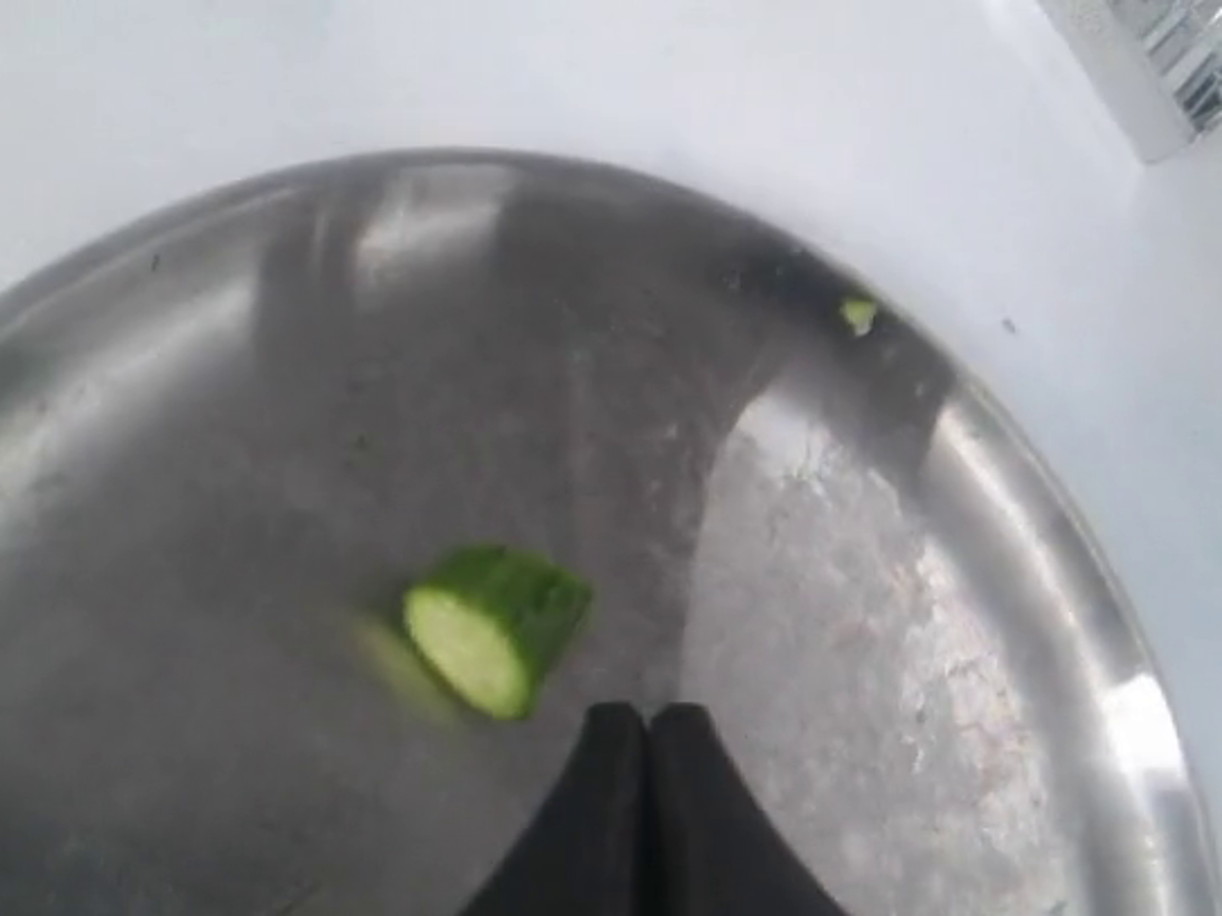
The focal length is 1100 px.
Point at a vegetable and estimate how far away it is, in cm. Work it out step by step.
Position in the image: (493, 617)
Opposite edges: (422, 580), (557, 661)
Span in pixels = √((557 − 422)² + (661 − 580)²) = 157 px
True span ≈ 2.2 cm
Distance = focal length × true span / span in pixels = 1100 × 2.2 / 157 = 15.4 cm
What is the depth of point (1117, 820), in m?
0.233
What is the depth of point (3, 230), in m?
0.152
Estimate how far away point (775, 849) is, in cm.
8.6
